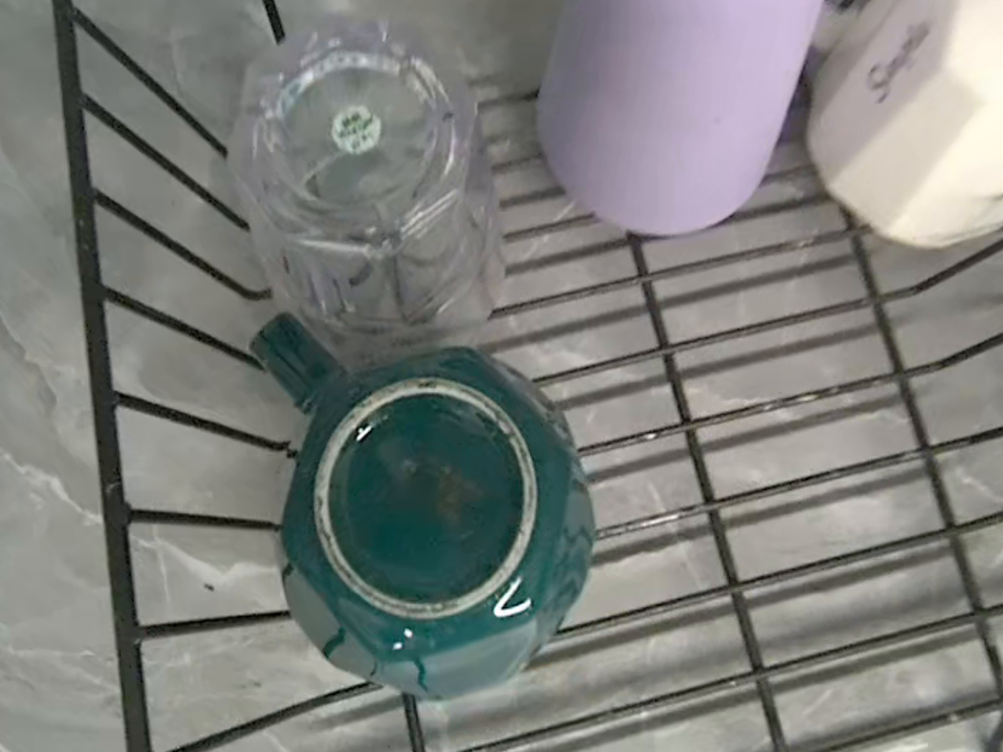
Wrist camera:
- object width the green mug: 6.2 centimeters.
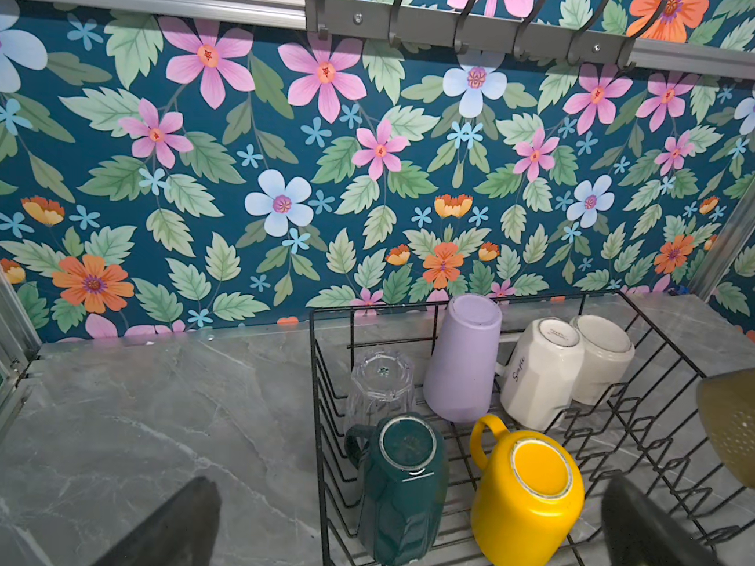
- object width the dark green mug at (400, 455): 6.9 centimeters.
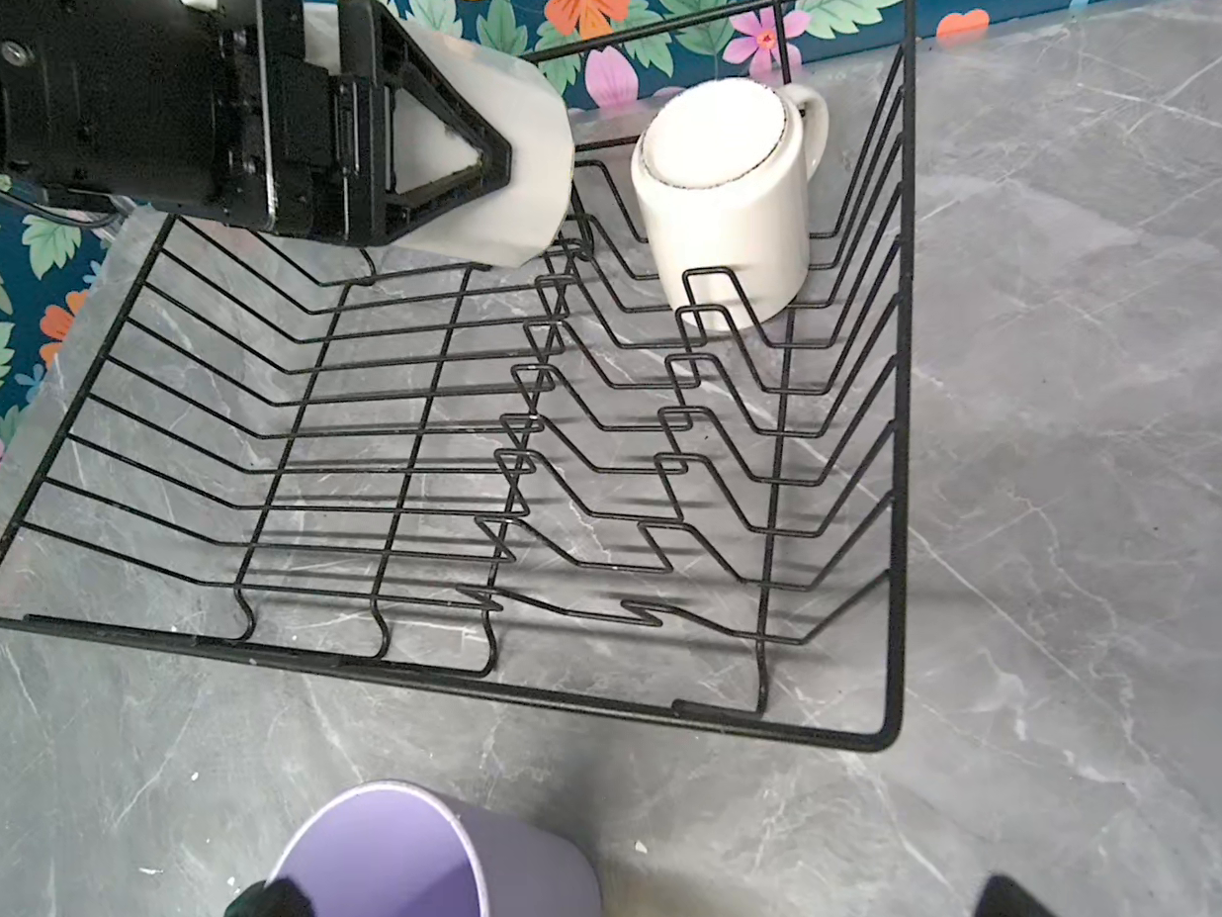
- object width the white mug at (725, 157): 8.3 centimeters.
